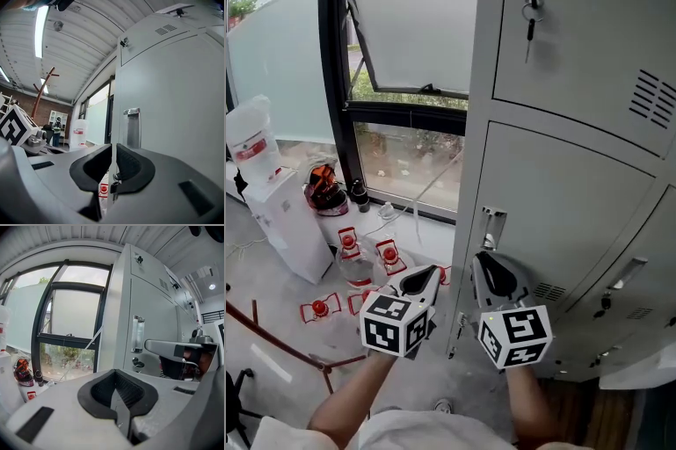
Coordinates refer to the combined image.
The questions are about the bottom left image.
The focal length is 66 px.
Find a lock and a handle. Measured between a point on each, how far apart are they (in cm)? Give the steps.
Lock: at (137, 364), depth ≈ 16.4 cm
Handle: at (137, 333), depth ≈ 18.3 cm
Offset in the image plane ≈ 8.3 cm
Depth offset = 18.3 - 16.4 = 1.9 cm
Total distance = √(offset in the image plane² + depth offset²) = √(8.3² + 1.9²) = 8.5 cm
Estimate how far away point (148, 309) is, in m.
0.20
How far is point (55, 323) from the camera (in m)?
0.82
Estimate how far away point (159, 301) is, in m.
0.22
